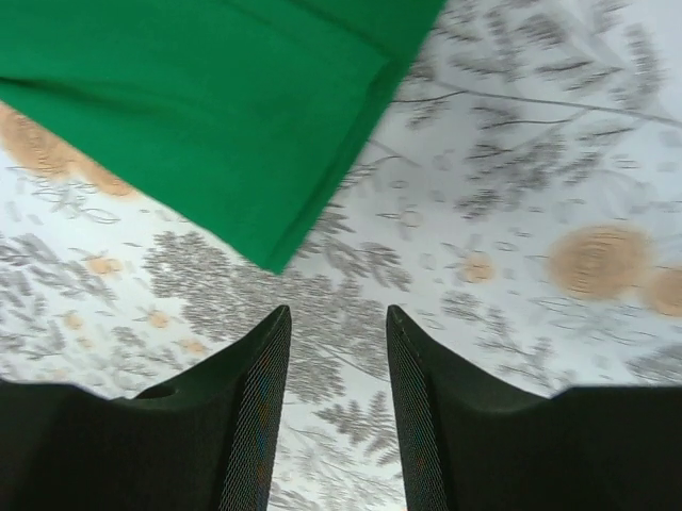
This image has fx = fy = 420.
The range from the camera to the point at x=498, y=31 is 0.15 m.
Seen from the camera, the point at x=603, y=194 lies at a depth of 0.17 m.
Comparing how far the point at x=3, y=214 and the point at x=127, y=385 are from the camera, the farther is the point at x=127, y=385.
